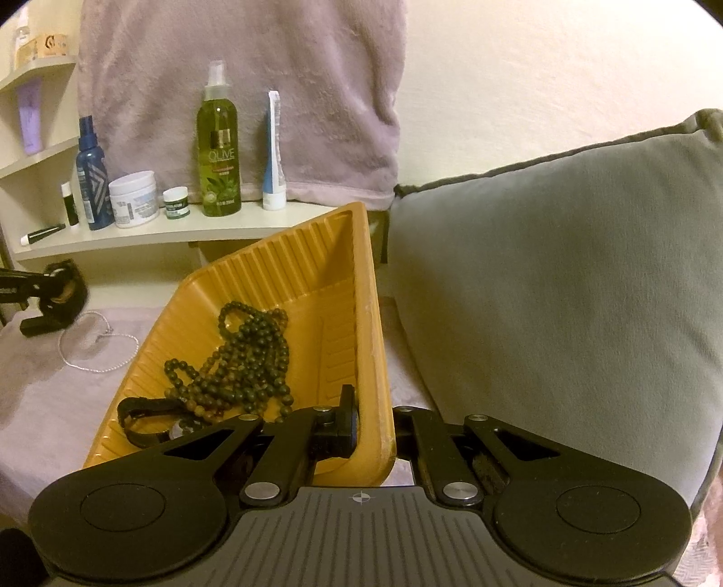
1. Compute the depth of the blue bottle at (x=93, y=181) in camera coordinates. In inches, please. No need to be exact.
11 inches.
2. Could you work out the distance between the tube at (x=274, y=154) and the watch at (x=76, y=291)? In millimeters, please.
236 millimeters.
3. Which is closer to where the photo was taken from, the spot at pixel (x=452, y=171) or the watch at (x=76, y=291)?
The watch at (x=76, y=291).
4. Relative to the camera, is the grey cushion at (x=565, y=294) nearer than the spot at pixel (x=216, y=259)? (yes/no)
Yes.
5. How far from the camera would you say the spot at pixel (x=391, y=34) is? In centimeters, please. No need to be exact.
27 centimeters.
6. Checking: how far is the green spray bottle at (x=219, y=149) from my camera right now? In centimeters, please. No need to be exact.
31 centimeters.
